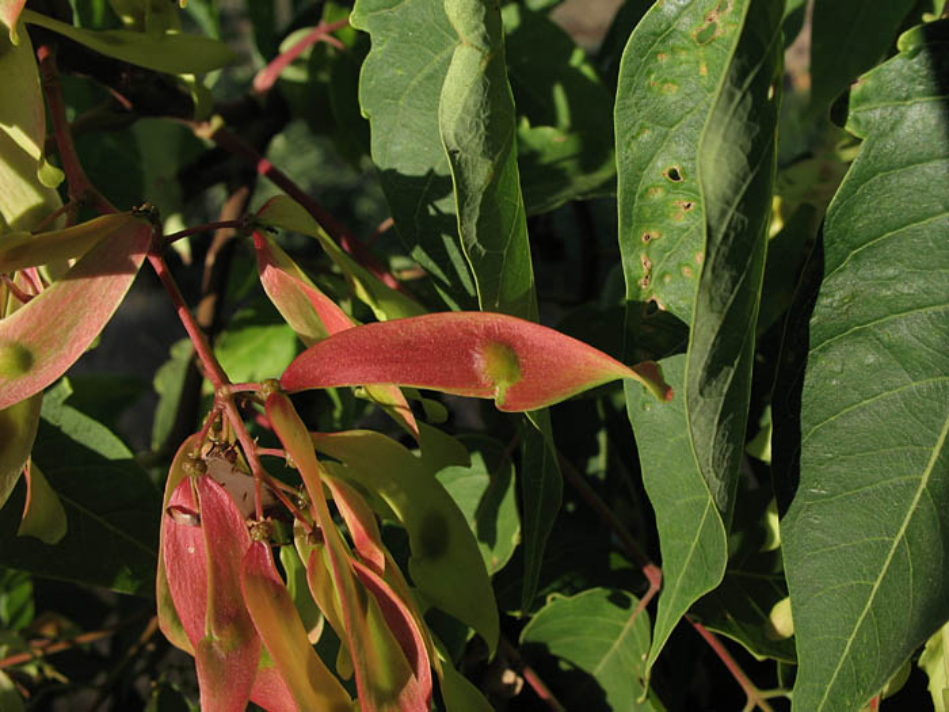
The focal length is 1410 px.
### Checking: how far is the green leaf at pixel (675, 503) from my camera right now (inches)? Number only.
7.1

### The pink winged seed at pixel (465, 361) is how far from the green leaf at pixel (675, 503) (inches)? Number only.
1.6

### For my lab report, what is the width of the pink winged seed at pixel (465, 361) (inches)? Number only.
0.4

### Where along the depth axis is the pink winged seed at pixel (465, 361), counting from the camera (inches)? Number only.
6.2

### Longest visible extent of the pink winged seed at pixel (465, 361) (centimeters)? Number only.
4.0

